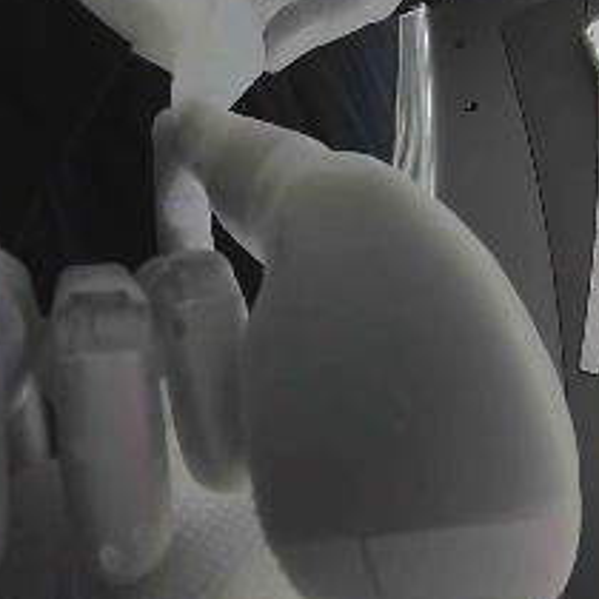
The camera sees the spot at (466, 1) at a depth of 241 cm.
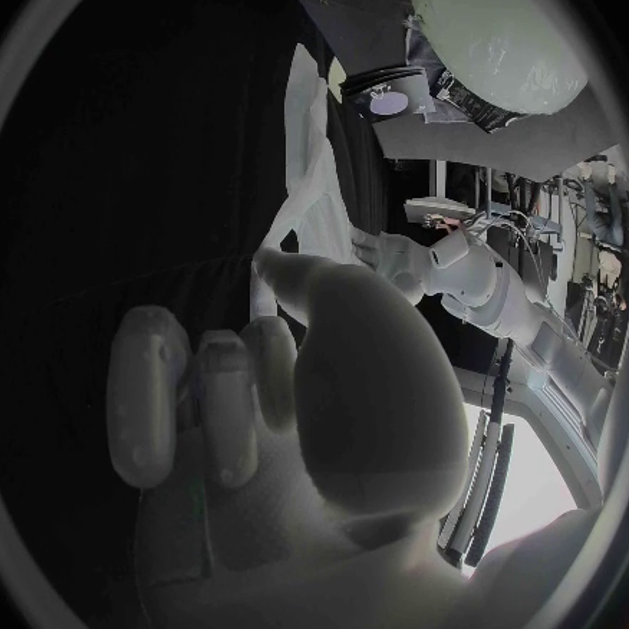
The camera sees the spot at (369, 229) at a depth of 179 cm.
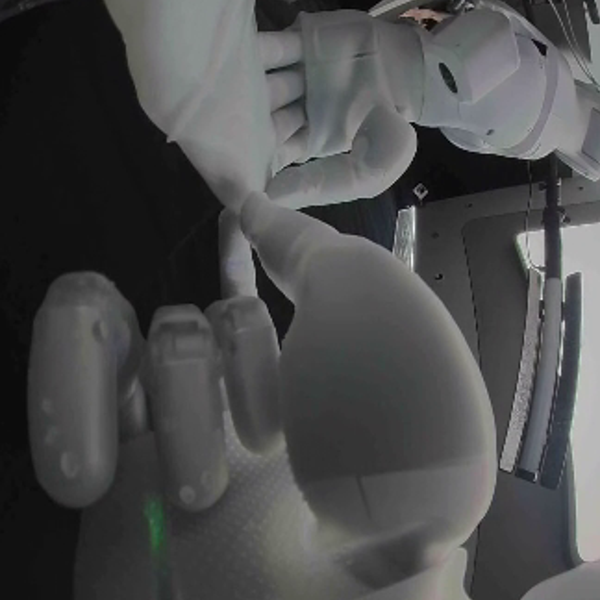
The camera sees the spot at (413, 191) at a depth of 284 cm.
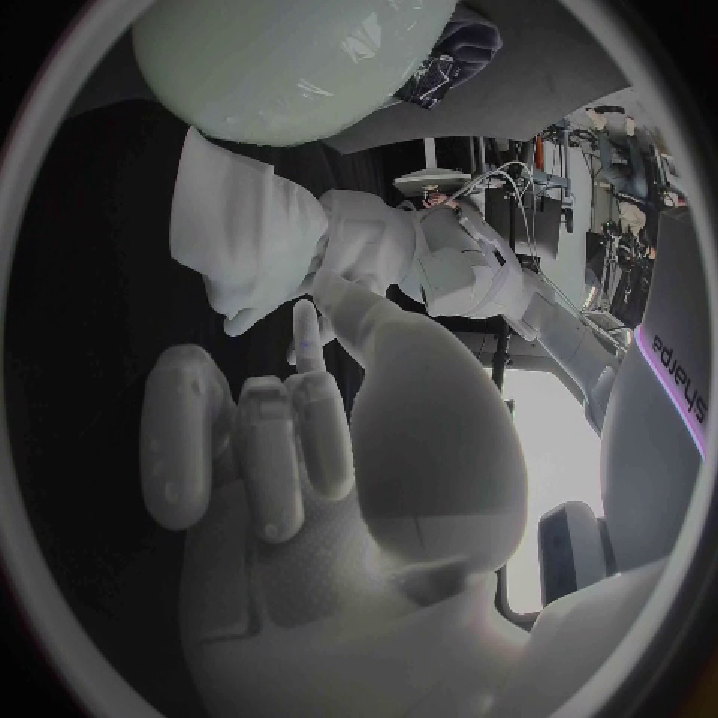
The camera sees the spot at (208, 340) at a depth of 51 cm.
